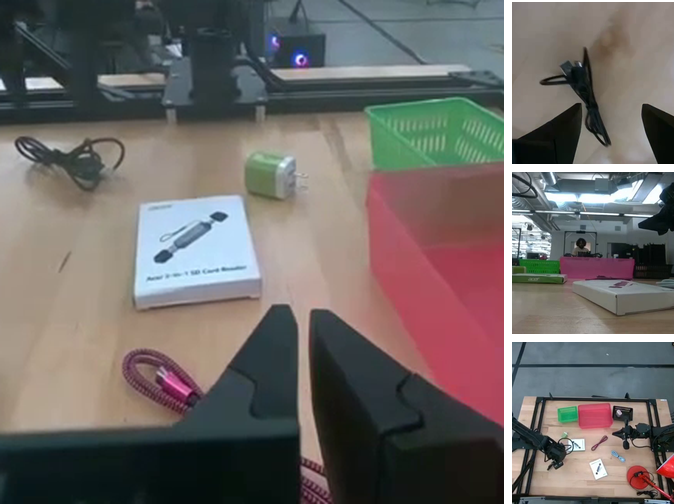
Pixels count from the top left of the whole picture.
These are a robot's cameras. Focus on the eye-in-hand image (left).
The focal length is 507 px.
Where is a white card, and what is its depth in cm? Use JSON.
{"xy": [194, 250], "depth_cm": 36.3}
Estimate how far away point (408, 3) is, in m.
4.19
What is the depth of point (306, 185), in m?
0.48
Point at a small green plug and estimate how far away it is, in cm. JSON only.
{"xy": [270, 172], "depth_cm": 44.5}
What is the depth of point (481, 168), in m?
0.37
